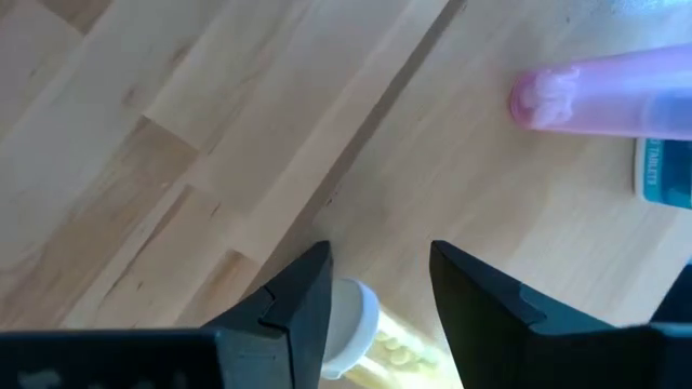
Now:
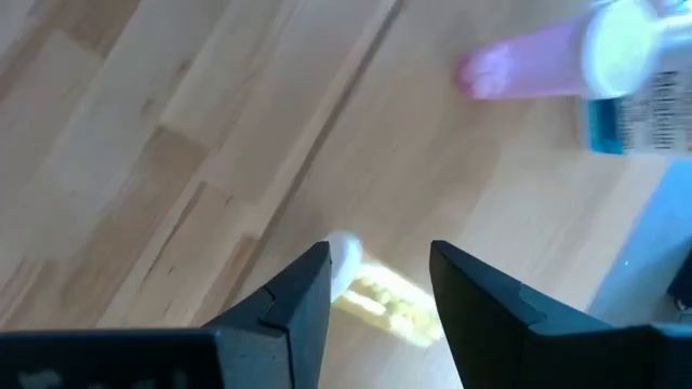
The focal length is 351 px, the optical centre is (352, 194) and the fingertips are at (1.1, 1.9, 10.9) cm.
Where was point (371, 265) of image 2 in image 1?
[389, 323]
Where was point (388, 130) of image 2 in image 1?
[428, 157]
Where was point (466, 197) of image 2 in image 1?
[505, 244]
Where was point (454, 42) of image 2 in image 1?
[514, 57]
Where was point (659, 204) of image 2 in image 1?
out of view
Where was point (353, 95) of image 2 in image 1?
[389, 110]
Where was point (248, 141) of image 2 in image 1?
[245, 144]
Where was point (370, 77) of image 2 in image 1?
[412, 90]
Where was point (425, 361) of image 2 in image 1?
out of view
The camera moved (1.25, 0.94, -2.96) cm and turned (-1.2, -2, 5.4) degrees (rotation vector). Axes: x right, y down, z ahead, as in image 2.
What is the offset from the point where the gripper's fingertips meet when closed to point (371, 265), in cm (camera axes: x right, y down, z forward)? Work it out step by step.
Same point in image 1: (389, 323)
Lens distortion: small
Without the rotation = (389, 323) rotated by (1.2, 2, -5.4) degrees = (413, 311)
Shift in y = 311 - 265 = 46 px
Pixels from centre = 311 - 194 = 117 px
Depth = (focal length × move down - pixels from centre × move ahead) / shift = (351 × 0.94 - 117 × (-2.96)) / 46 = (329.94 - (-346.32)) / 46 = 676.26 / 46 = 14.7 cm
Right of the camera = (x - centre x) × depth / focal length = (371 - 352) × 14.7 / 351 = 0.8 cm
Down from the camera = (y - centre y) × depth / focal length = (265 - 194) × 14.7 / 351 = 3.0 cm
From the fingertips = (right, down, depth) - fingertips = (0.8, 3.0, 14.7) - (1.1, 1.9, 10.9) = (-0.3, 1.1, 3.8) cm
Between the fingers? no
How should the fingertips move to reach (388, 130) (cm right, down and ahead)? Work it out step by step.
Same point in image 1: (428, 157)
Lens distortion: small
Without the rotation = (428, 157) rotated by (1.2, 2, -5.4) degrees = (437, 142)
Shift in x = 437 - 388 = 49 px
Pixels from centre = 437 - 352 = 85 px
Depth = (focal length × move right - pixels from centre × move ahead) / shift = (351 × 1.25 - 85 × (-2.96)) / 49 = (438.75 - (-251.6)) / 49 = 690.35 / 49 = 14.1 cm
Right of the camera = (x - centre x) × depth / focal length = (388 - 352) × 14.1 / 351 = 1.4 cm
Down from the camera = (y - centre y) × depth / focal length = (130 - 194) × 14.1 / 351 = -2.6 cm
From the fingertips = (right, down, depth) - fingertips = (1.4, -2.6, 14.1) - (1.1, 1.9, 10.9) = (0.3, -4.5, 3.2) cm
Between the fingers? no
